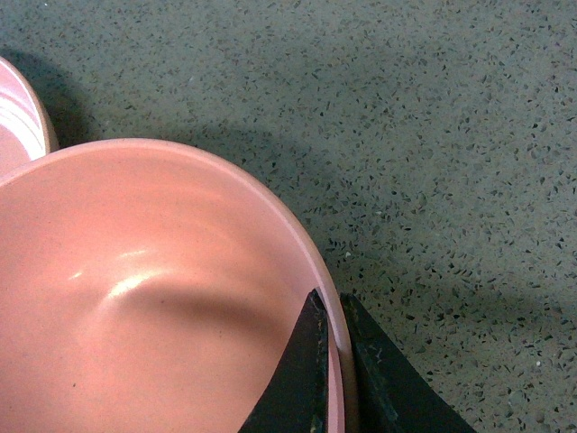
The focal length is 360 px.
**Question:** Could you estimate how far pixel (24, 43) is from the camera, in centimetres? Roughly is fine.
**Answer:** Approximately 22 centimetres

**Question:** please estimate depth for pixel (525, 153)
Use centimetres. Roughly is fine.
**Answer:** Approximately 14 centimetres

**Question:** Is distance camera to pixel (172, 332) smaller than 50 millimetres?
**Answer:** No

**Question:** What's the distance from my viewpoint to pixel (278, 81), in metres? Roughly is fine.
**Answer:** Approximately 0.17 metres

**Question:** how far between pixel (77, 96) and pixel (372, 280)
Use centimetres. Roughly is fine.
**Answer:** Approximately 19 centimetres

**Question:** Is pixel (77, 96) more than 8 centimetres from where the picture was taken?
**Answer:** Yes

